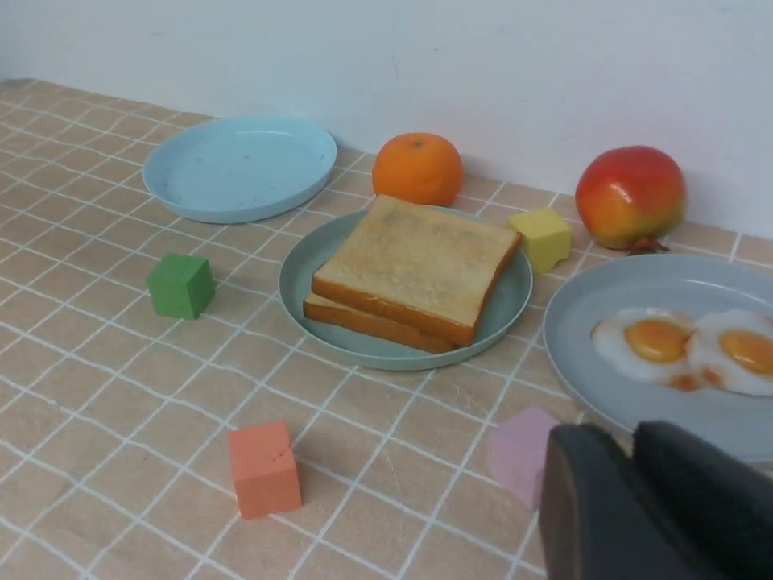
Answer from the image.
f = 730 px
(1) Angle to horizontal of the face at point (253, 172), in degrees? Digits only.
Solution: 2
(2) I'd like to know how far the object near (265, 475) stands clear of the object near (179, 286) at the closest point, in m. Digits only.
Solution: 0.153
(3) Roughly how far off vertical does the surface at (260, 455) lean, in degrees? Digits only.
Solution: 89
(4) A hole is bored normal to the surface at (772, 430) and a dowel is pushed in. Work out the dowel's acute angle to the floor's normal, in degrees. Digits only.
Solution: 3
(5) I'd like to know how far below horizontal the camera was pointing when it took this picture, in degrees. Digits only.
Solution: 39
